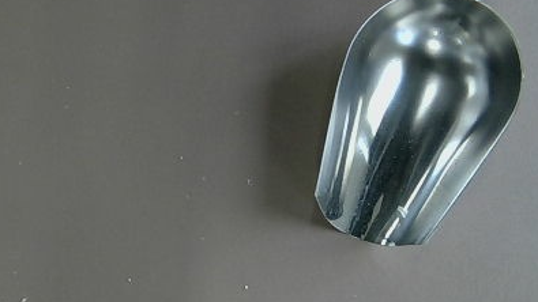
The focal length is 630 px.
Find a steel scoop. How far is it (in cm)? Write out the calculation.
Pixel: (417, 121)
Edge pixels: (374, 12), (519, 60)
Size in pixels = √((519 − 374)² + (60 − 12)²) = 153 px
Actual size ≈ 8.2 cm
Depth = focal length × actual size / size in pixels = 630 × 8.2 / 153 = 33.8 cm
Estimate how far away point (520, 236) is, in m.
0.38
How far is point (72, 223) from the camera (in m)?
0.38
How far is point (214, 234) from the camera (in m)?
0.38
